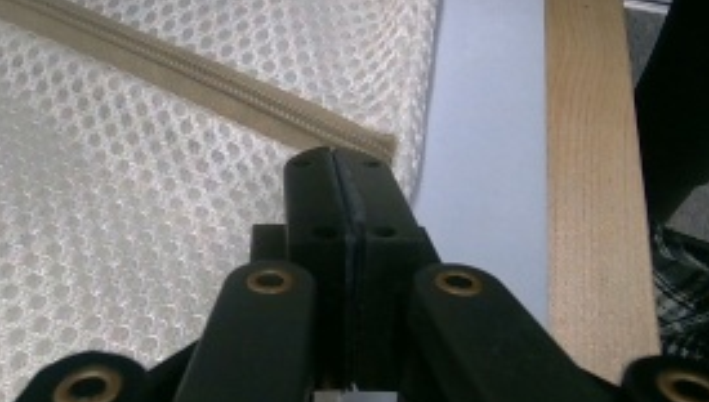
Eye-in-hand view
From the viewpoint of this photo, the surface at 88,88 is 10.9 centimeters away.
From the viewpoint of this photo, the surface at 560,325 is 13.1 centimeters away.
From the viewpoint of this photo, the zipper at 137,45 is 11.9 centimeters away.
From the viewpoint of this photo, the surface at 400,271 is 7.9 centimeters away.
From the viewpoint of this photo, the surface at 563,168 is 15.2 centimeters away.
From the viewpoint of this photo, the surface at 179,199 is 10.2 centimeters away.
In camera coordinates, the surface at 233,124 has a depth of 11.3 centimeters.
